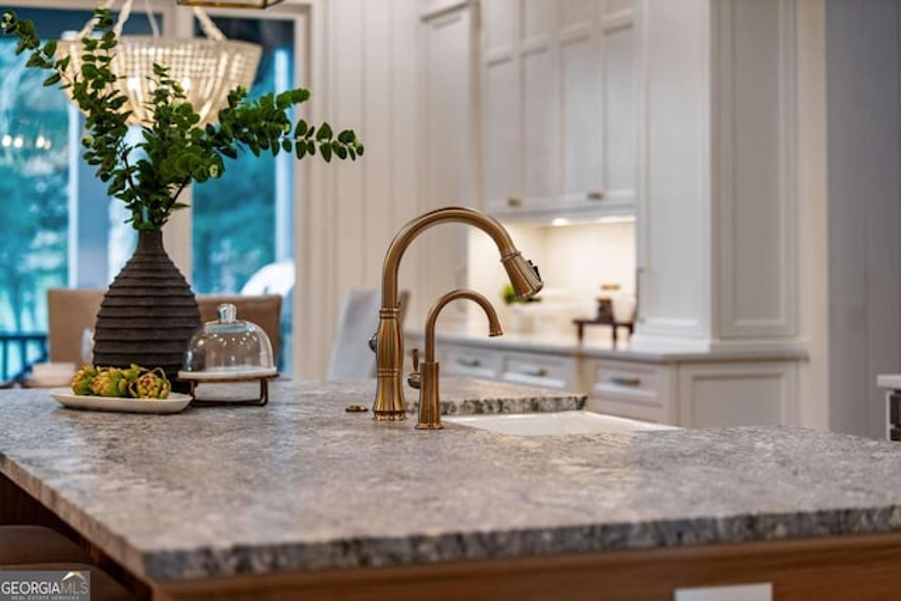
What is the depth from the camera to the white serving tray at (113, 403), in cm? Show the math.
Edges: (53, 398), (190, 403)
Actual size across the line of sight ~ 25.7 cm
Size in the image = sqrt((190 - 53)**2 + (403 - 398)**2) = 137 px
Focal length ~ 1390 px
Depth = focal length * actual size / size in the image = 1390 * 25.7 / 137 = 260.8 cm
